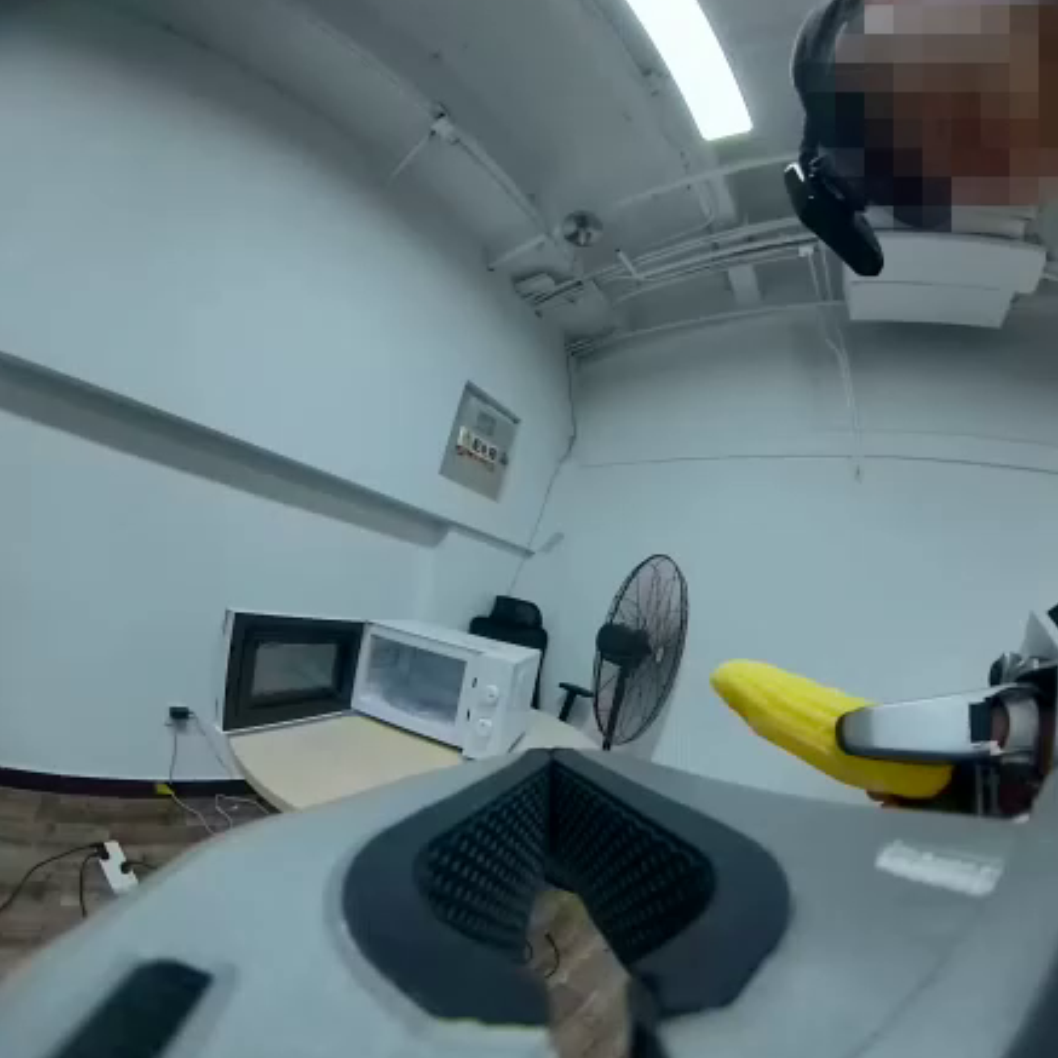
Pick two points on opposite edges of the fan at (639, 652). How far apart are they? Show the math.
Physical span ≈ 35.0 cm
Endpoints: (595, 641), (678, 662)
Apparent span = √((678 − 595)² + (662 − 641)²) = 86 px
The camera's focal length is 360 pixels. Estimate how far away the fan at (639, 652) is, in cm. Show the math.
Distance from the camera = focal length × physical span ÷ apparent span = 360 × 35.0 ÷ 86 = 146.5 cm
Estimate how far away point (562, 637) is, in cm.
224.2
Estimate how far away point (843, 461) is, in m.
1.44
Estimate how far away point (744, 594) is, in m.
1.65
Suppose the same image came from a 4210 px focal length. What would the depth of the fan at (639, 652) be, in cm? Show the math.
Distance from the camera = focal length × physical span ÷ apparent span = 4210 × 35.0 ÷ 86 = 1713.4 cm
